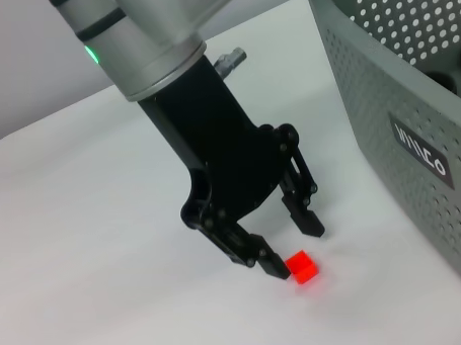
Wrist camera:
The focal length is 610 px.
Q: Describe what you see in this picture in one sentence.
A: A black two-fingered gripper on a grey robot arm reaches down toward a small red block on a white surface, with a grey perforated container at the right.
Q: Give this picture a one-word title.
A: Gripper
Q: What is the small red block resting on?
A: The small red block is on a white surface.
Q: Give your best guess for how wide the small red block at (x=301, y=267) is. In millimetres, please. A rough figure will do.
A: 18 mm
